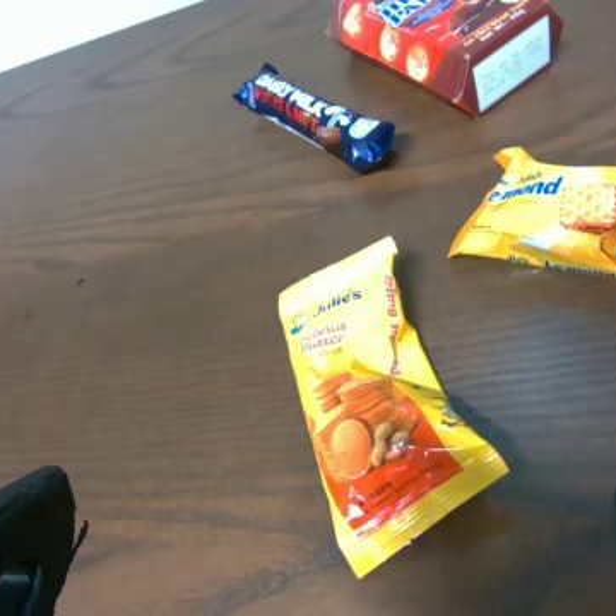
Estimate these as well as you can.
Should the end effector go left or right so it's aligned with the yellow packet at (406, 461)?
right
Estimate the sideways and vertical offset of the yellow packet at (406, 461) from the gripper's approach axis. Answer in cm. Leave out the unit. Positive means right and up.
(2.4, -5.8)
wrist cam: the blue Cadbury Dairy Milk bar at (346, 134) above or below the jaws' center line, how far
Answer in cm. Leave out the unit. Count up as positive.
2.9
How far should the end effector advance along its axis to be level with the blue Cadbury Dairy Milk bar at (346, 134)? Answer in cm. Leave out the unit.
25.2
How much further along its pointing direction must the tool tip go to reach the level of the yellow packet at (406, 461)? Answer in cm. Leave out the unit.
8.2
